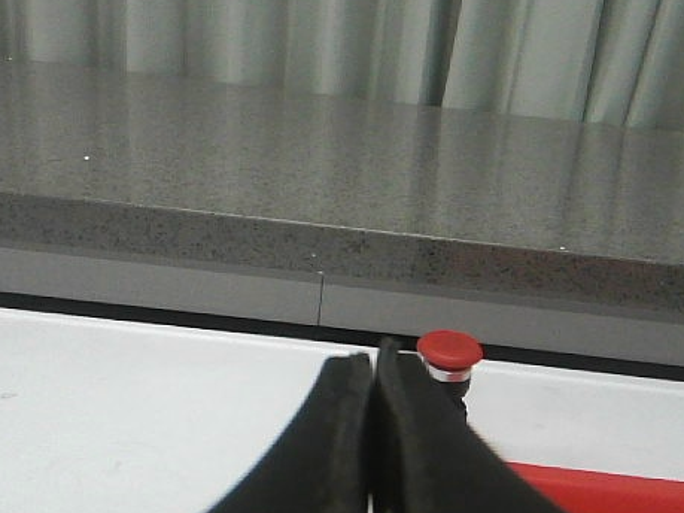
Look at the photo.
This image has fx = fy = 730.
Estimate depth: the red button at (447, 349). Around 0.422 metres
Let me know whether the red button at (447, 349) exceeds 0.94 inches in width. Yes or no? Yes
